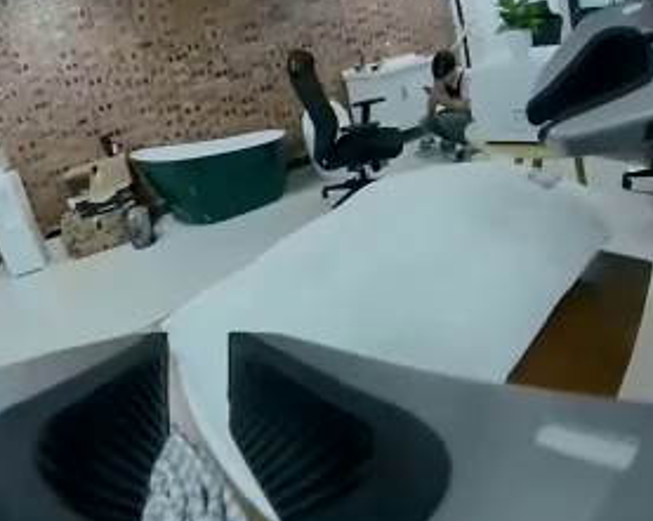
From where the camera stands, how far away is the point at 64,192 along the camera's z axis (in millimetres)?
2364

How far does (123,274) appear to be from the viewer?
2252mm

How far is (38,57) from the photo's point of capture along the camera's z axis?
1873 mm

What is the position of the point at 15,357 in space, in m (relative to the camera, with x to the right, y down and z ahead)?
(-1.554, 0.634, 1.466)

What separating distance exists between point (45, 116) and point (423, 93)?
3.521 metres

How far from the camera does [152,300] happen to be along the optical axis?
78.06 inches

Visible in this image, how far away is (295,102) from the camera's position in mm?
3202

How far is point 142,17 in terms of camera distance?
7.249 feet

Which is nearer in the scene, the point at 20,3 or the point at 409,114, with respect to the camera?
the point at 20,3

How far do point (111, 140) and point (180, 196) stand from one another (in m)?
0.844

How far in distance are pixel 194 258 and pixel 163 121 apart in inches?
48.91

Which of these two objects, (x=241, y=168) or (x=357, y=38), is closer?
(x=241, y=168)

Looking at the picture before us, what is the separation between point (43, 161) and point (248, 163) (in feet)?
5.628

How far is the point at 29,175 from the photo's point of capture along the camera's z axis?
2160mm

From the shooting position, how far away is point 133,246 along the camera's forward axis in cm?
252.5

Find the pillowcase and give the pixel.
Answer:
(196, 505)

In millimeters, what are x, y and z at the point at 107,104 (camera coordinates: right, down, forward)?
(-1724, -1219, 2314)
